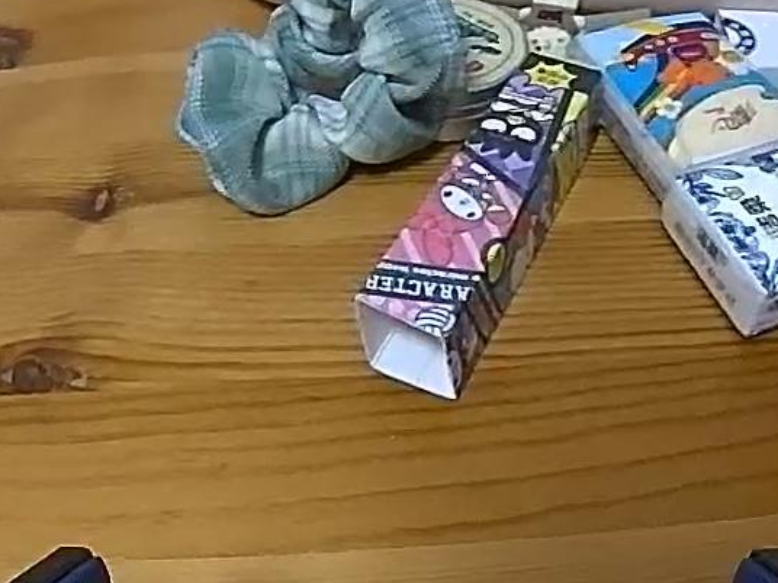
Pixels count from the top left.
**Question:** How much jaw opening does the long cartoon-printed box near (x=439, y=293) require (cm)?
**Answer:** Side to side, the width of the long cartoon-printed box near (x=439, y=293) is about 3.1 centimeters.

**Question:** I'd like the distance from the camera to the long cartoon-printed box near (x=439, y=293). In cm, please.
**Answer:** The camera sees the long cartoon-printed box near (x=439, y=293) at a depth of 25.4 centimeters.

